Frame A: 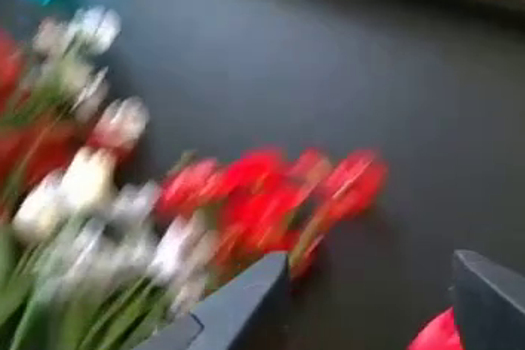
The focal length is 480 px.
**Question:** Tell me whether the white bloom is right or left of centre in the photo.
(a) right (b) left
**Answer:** (b)

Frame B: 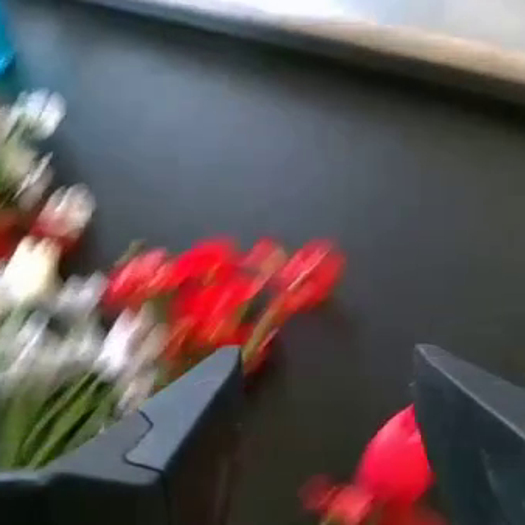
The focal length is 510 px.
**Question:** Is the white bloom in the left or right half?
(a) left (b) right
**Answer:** (a)

